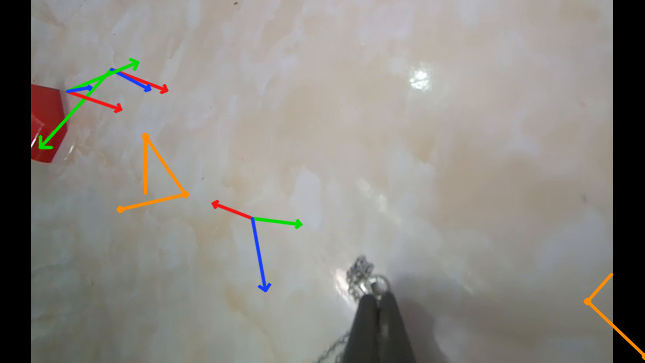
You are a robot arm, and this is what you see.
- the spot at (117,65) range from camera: 9 inches
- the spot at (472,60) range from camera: 3 inches
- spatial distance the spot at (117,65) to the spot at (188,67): 3 inches
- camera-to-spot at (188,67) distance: 7 inches
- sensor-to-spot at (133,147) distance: 8 inches
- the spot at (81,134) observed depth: 10 inches
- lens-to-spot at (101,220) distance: 9 inches
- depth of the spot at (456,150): 4 inches
